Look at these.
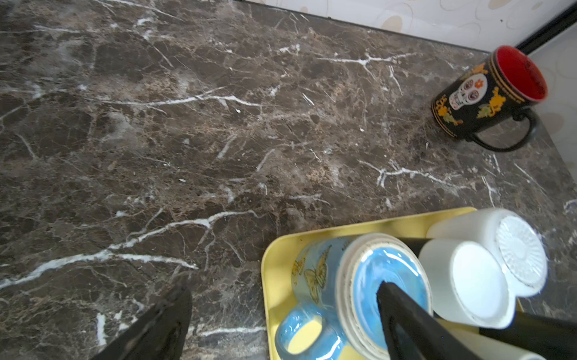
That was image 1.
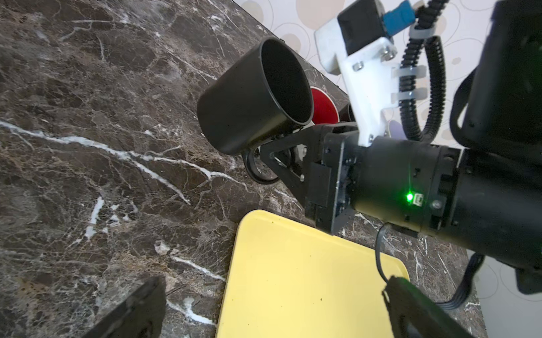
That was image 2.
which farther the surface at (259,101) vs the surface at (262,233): surface at (262,233)
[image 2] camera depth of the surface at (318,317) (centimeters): 32.5
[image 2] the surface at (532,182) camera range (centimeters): 10.7
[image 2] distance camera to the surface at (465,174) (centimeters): 12.1
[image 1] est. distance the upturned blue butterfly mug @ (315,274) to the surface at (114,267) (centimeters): 20.3
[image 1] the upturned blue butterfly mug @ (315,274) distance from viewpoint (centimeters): 17.9
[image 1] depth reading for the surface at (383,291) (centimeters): 9.1
